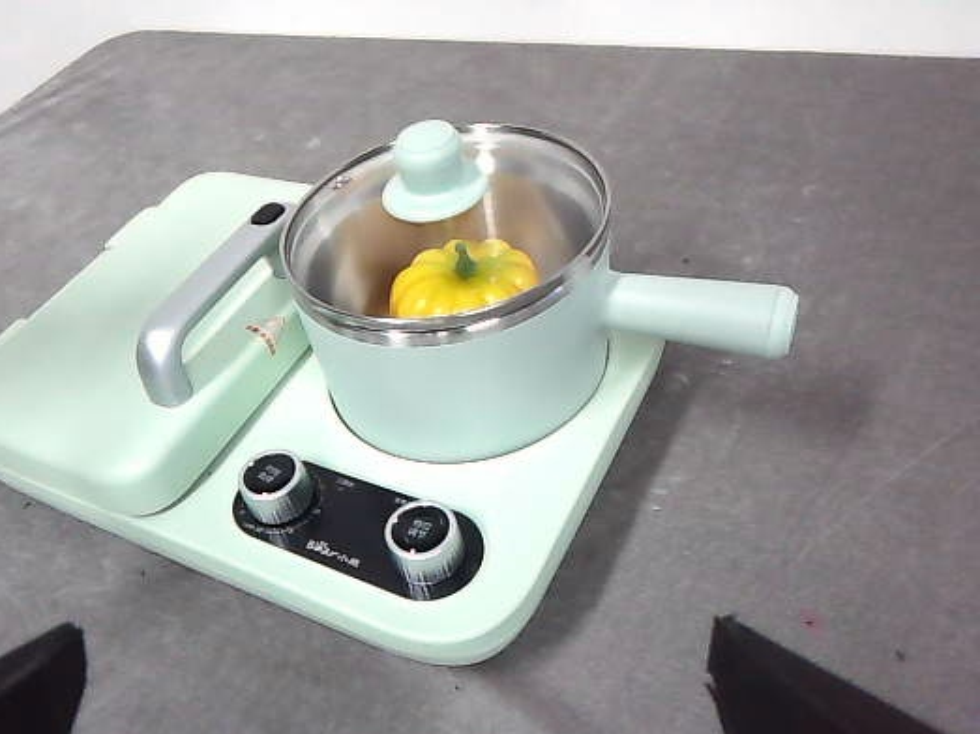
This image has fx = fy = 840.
How far left/right, up/down and in/out from the fingertips is the lid at (441, 186)? Answer in a sentence.

The fingertips need to go 20 millimetres to the right, 44 millimetres up and 292 millimetres forward.

Is the yellow pumpkin within a radius of 700 millimetres around the gripper fingertips? Reply YES or NO.

YES

How far forward along the gripper's axis does the curved grey griddle handle sit relative to the gripper's fingertips? Answer in a sentence.

The curved grey griddle handle is 319 millimetres ahead.

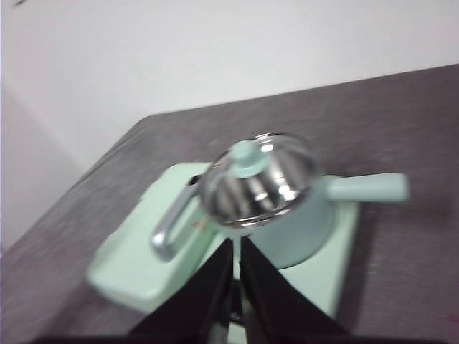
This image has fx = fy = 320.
Is the lid within a radius of 500 millimetres around the gripper fingertips? Reply YES or NO.

YES

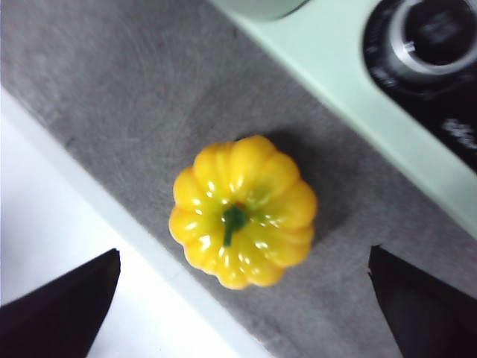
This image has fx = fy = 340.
Is the knob at (431, 36) within a radius of 300 millimetres around the gripper fingertips? Reply YES or NO.

YES

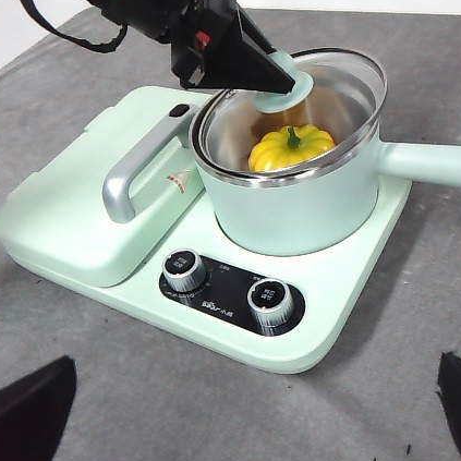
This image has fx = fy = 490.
Is the yellow pumpkin within a radius of 700 millimetres around the gripper fingertips? Reply YES or NO.

YES

